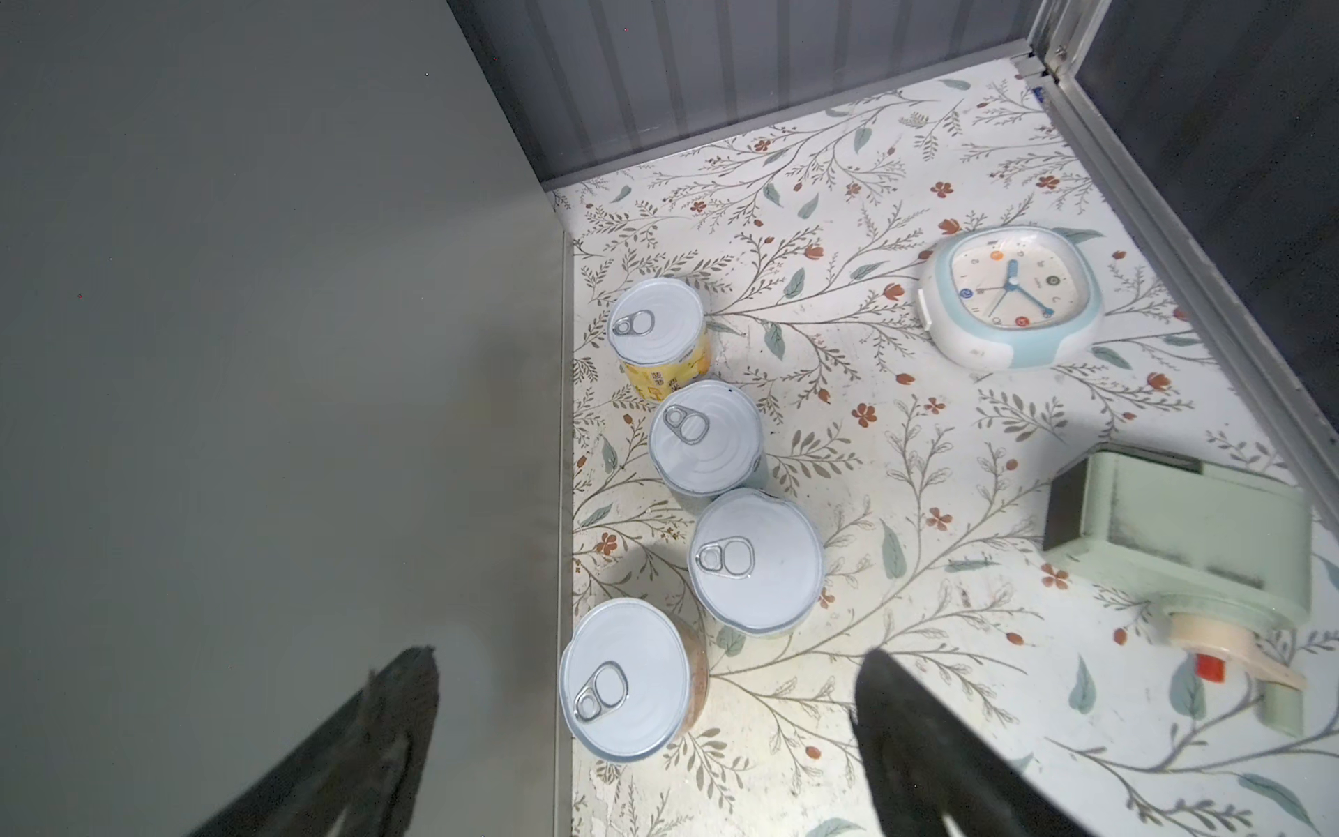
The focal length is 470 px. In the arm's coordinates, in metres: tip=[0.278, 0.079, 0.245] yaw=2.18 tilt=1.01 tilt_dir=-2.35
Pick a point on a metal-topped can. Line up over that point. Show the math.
Metal-topped can: pixel (755, 550)
Going straight down, the gripper lands at: (743, 686)
Error right in the picture ~ 0.018 m
Error up in the picture ~ 0.063 m
Picture right, in the arm's axes = (cos(yaw), sin(yaw)) = (cos(2.18), sin(2.18)) = (-0.572, 0.820)
Picture up, in the arm's axes = (-sin(yaw), cos(yaw)) = (-0.820, -0.572)
Move = error right * picture right + error up * picture up = 0.018 * (-0.572, 0.820) + 0.063 * (-0.820, -0.572) = (-0.062, -0.021) m
Target = tip + move = (0.278, 0.079) + (-0.062, -0.021) = (0.216, 0.058) m
Distance to move = sqrt((-0.062)**2 + (-0.021)**2) = 0.065 m
Lined up already (within 0.02 m)? 0.065 >= 0.02, so no
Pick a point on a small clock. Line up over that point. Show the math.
Small clock: pixel (1011, 298)
Going straight down, the gripper lands at: (743, 686)
Error right in the picture ~ 0.207 m
Error up in the picture ~ 0.215 m
Picture right, in the arm's axes = (cos(yaw), sin(yaw)) = (cos(2.18), sin(2.18)) = (-0.572, 0.820)
Picture up, in the arm's axes = (-sin(yaw), cos(yaw)) = (-0.820, -0.572)
Move = error right * picture right + error up * picture up = 0.207 * (-0.572, 0.820) + 0.215 * (-0.820, -0.572) = (-0.295, 0.047) m
Target = tip + move = (0.278, 0.079) + (-0.295, 0.047) = (-0.017, 0.126) m
Distance to move = sqrt((-0.295)**2 + 0.047**2) = 0.299 m
Lined up already (within 0.02 m)? 0.299 >= 0.02, so no
